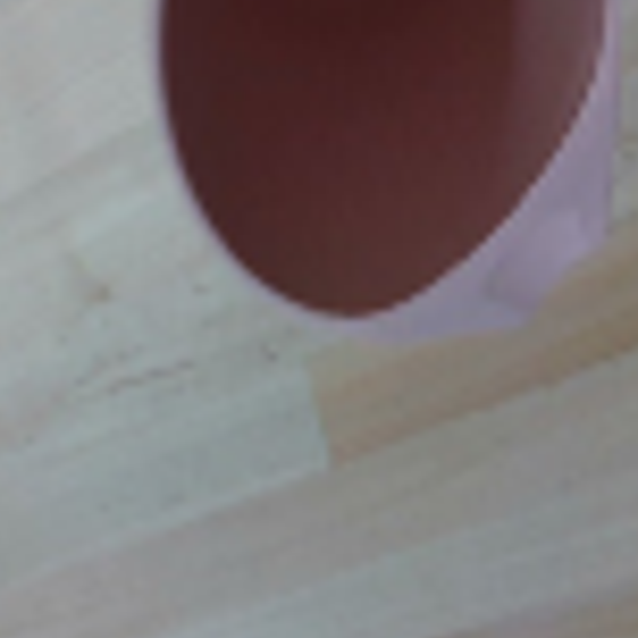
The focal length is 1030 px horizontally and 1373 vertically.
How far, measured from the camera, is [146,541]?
0.35 m

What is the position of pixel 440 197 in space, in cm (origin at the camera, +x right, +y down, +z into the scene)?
(2.5, -1.9, 21.2)

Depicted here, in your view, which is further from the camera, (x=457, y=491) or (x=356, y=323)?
(x=457, y=491)

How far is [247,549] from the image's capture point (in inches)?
13.89

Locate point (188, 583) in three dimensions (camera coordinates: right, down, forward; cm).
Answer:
(-4.5, 6.9, 35.8)

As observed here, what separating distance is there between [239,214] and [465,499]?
0.18 m

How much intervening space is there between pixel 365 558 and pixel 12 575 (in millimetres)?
121

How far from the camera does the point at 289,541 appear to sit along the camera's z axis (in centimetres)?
35.2

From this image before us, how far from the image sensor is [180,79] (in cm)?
18.9

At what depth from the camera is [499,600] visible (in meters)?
0.37

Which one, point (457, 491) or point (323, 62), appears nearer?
point (323, 62)

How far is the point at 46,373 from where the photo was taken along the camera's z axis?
0.32 metres

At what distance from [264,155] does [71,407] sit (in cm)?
13.6

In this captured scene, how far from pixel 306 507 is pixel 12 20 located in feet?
0.50

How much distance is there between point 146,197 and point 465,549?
0.15 meters

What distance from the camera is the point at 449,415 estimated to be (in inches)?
13.09

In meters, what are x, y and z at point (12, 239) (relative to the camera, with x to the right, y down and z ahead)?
(-0.088, -0.017, 0.295)

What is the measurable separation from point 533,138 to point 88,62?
5.01 inches

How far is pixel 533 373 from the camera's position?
327 millimetres

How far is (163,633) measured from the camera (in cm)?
36.8
